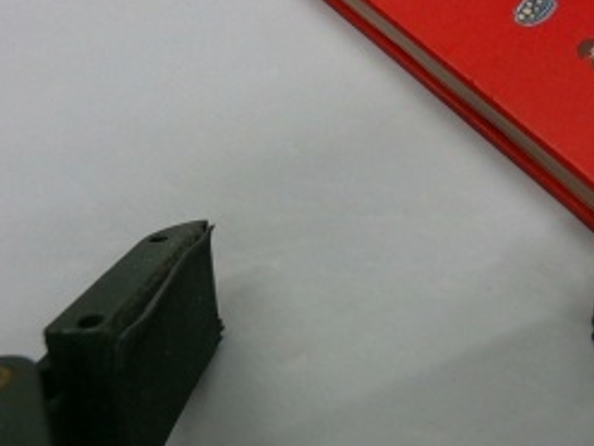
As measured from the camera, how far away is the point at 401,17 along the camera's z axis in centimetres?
12.6

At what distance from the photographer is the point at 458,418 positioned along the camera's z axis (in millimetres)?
92

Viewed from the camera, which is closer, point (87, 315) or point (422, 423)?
point (87, 315)

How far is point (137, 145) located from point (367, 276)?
65 millimetres

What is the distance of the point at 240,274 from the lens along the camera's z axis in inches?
4.39

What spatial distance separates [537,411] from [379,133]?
70mm

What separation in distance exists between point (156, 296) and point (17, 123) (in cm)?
9.2

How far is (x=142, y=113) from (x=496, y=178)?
0.088 metres

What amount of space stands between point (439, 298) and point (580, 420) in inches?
1.33

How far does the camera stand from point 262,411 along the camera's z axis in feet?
0.321

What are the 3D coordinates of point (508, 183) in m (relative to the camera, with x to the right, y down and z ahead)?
(0.049, -0.009, 0.114)

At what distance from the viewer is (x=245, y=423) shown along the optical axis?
0.319 feet

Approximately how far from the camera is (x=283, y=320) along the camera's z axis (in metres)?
0.106

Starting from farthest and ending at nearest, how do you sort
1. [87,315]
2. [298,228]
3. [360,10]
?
[360,10] > [298,228] > [87,315]

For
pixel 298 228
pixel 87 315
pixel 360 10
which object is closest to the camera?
pixel 87 315

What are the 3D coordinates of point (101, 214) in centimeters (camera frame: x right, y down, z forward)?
(-4.3, -0.2, 12.3)

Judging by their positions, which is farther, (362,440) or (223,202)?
(223,202)

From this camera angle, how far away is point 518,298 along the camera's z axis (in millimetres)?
101

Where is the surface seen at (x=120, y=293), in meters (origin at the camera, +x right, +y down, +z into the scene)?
(-0.021, 0.009, 0.068)

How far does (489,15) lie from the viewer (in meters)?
0.123

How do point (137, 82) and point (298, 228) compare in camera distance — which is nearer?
point (298, 228)

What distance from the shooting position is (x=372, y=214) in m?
0.114
